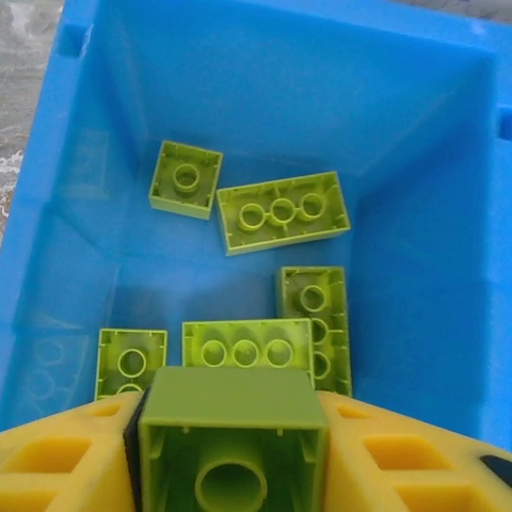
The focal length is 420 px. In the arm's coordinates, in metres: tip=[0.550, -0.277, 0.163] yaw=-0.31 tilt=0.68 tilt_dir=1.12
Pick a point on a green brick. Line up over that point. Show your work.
Green brick: pixel (230, 400)
Going straight down, the gripper lands at: (227, 414)
Offset right in the picture ≈ -0.002 m
Offset up in the picture ≈ 0.006 m
Picture right, in the arm's axes = (cos(yaw), sin(yaw)) = (cos(-0.31), sin(-0.31)) = (0.952, -0.305)
Picture up, in the arm's axes = (-sin(yaw), cos(yaw)) = (0.305, 0.952)
Move = offset right × picture right + offset up × picture up = -0.002 × (0.952, -0.305) + 0.006 × (0.305, 0.952) = (0.000, 0.006) m
Goal = tip + move = (0.550, -0.277) + (0.000, 0.006) = (0.550, -0.271) m
Length of the move = √(0.000² + 0.006²) = 0.006 m
Lined up before the move (within 0.02 m)? 0.006 < 0.02, so yes
